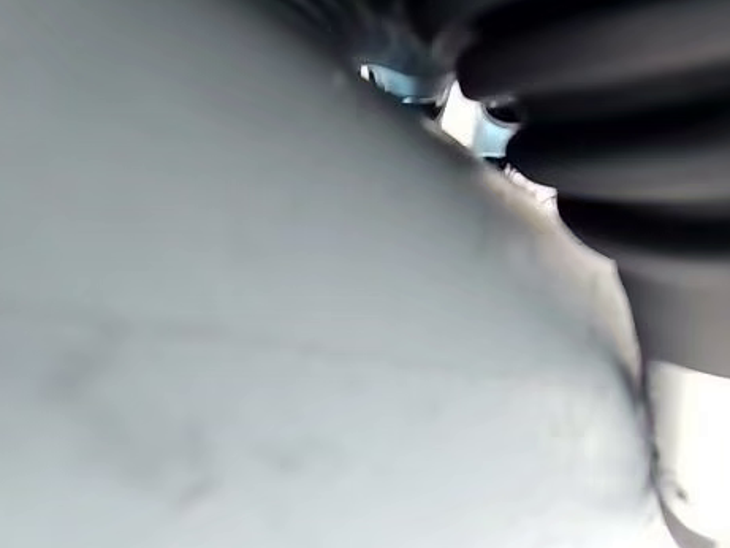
Prompt: how far is the surface at (450, 270) from the surface at (262, 360) in real life
(a) 1.2 cm
(b) 2.6 cm
(c) 0.6 cm
(d) 0.3 cm
Response: (b) 2.6 cm

Prompt: What's the length of the vector from the surface at (396, 27) to the surface at (680, 301)?
(a) 11.7 cm
(b) 8.1 cm
(c) 5.7 cm
(d) 16.8 cm
Response: (c) 5.7 cm

Prompt: What depth does the camera see the surface at (680, 301) at?
(a) 2.9 cm
(b) 1.4 cm
(c) 5.9 cm
(d) 11.9 cm
Response: (c) 5.9 cm

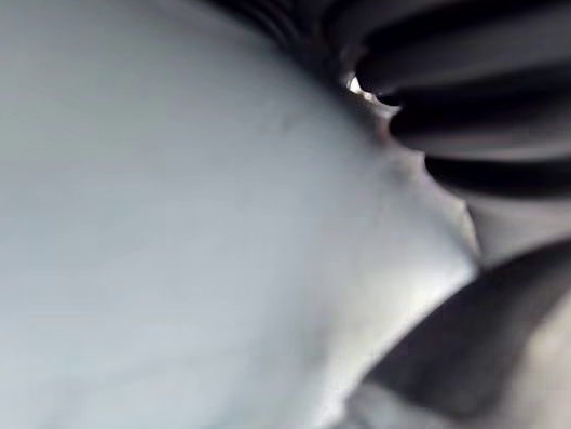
Prompt: how far is the surface at (392, 423) from the surface at (232, 292) in real life
(a) 8.7 cm
(b) 13.7 cm
(c) 5.6 cm
Response: (c) 5.6 cm

Prompt: What's the length of the vector from the surface at (518, 340) to the surface at (492, 418)?
(a) 1.7 cm
(b) 8.5 cm
(c) 2.9 cm
(d) 4.9 cm
Response: (c) 2.9 cm

Prompt: What depth does the camera see the surface at (436, 410) at?
(a) 5.6 cm
(b) 11.2 cm
Response: (b) 11.2 cm

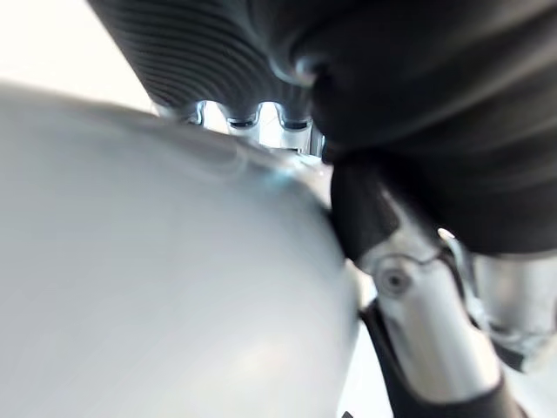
Prompt: how far is the surface at (391, 243) from the surface at (506, 315) in real life
(a) 6.6 cm
(b) 3.1 cm
(c) 2.1 cm
(d) 4.5 cm
Response: (d) 4.5 cm

Prompt: What's the length of the vector from the surface at (135, 165) to the surface at (253, 261)?
(a) 1.4 cm
(b) 3.3 cm
(c) 2.2 cm
(d) 5.1 cm
Response: (b) 3.3 cm

Prompt: What depth does the camera see the surface at (391, 243) at?
(a) 24.8 cm
(b) 12.6 cm
(c) 6.5 cm
Response: (c) 6.5 cm

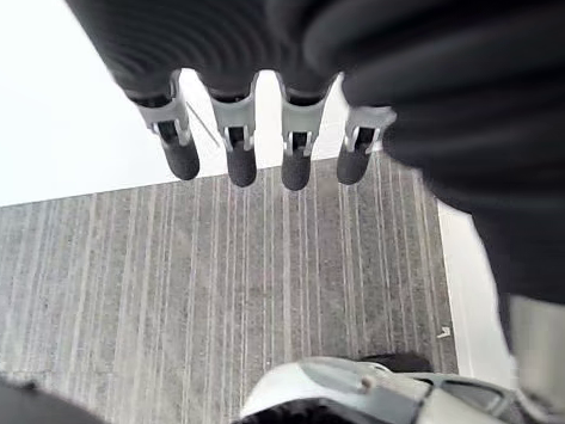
Prompt: how far is the surface at (206, 287) from the surface at (172, 57) in real life
(a) 130.5 cm
(b) 32.4 cm
(c) 65.0 cm
(d) 261.8 cm
Response: (c) 65.0 cm

Prompt: What's the length of the vector from the surface at (533, 380) to the surface at (135, 134)?
(a) 40.3 cm
(b) 69.7 cm
(c) 120.6 cm
(d) 23.3 cm
Response: (b) 69.7 cm

Prompt: What depth does the camera see the surface at (329, 0) at?
(a) 6.0 cm
(b) 11.1 cm
Response: (a) 6.0 cm

